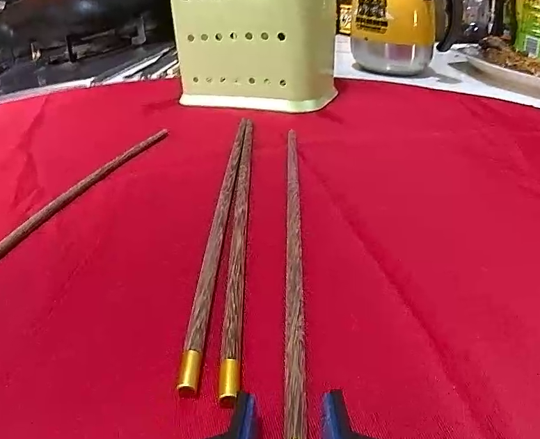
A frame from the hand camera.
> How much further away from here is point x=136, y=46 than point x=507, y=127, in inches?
14.7 inches
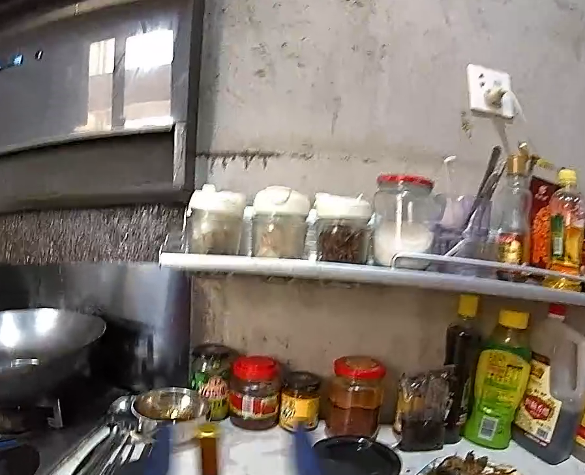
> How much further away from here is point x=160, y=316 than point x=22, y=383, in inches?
10.7 inches
